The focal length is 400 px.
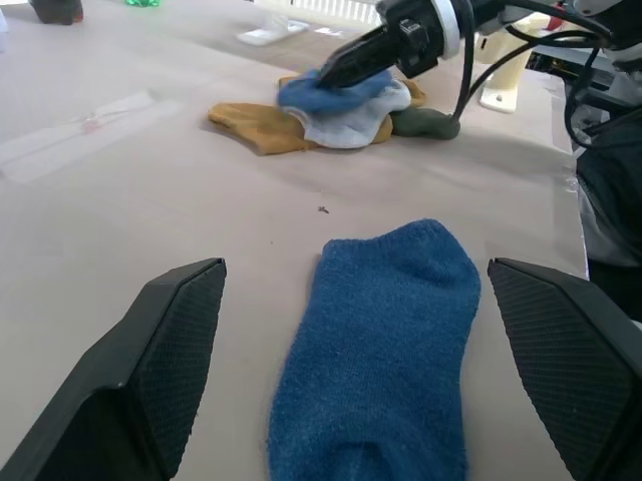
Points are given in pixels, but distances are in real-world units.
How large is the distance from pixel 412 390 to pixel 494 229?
0.514ft

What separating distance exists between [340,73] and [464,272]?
8.05 inches

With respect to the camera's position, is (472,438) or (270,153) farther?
(270,153)

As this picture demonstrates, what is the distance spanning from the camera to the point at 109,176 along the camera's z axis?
0.874ft

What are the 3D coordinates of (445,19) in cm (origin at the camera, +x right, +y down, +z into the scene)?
(9.2, -16.7, 28.7)

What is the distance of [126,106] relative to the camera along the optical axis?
353 millimetres

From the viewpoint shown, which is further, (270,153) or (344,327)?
(270,153)

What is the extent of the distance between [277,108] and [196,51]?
0.692 feet

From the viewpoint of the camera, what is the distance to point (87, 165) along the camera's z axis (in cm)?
27.4

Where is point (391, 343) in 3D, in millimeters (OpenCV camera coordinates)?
(32, 46, 181)

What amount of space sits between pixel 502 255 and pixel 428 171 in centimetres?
10.5

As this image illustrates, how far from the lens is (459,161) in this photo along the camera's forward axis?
0.349 m

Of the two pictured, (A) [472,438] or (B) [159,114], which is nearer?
(A) [472,438]

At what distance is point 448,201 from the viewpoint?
29.5 cm

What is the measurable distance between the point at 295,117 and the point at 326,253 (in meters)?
0.185

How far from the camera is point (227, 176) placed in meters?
0.284

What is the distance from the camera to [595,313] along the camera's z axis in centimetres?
6.8

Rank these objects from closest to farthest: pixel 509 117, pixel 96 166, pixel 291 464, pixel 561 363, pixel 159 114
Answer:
pixel 561 363 < pixel 291 464 < pixel 96 166 < pixel 159 114 < pixel 509 117

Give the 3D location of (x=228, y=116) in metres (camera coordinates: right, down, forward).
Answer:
(-0.083, -0.112, 0.344)

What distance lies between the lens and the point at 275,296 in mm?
202

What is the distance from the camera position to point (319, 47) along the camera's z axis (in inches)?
23.45

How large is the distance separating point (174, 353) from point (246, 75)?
1.450 feet

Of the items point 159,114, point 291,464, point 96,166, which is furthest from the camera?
point 159,114
